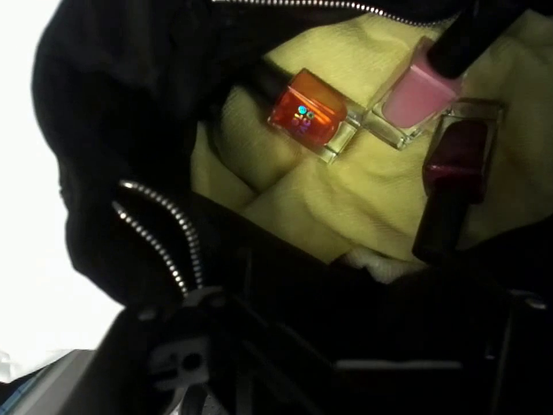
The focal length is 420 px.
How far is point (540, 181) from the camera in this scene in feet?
0.69

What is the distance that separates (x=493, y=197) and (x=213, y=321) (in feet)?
0.57

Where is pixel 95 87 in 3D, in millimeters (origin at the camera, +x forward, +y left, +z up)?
(132, 57, 38)

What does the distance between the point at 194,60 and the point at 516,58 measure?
14.1 cm

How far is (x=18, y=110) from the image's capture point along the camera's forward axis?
342mm

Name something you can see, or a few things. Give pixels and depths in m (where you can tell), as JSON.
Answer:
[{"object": "orange bottle", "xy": [310, 112], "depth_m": 0.220}, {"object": "zip", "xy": [182, 221]}]

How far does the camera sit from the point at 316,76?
225mm

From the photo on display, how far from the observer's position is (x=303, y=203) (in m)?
0.24

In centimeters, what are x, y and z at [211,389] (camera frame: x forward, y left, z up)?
(11.5, 1.8, -5.0)

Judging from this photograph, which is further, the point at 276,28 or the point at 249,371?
the point at 276,28

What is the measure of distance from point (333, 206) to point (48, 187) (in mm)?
277

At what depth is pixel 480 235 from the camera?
0.740ft

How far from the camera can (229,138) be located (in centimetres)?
25.0

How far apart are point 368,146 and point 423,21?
0.07m

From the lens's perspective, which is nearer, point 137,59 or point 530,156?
point 137,59

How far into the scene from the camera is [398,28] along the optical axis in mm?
204

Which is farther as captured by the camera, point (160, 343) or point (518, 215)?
point (518, 215)

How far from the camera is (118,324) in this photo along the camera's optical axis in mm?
106
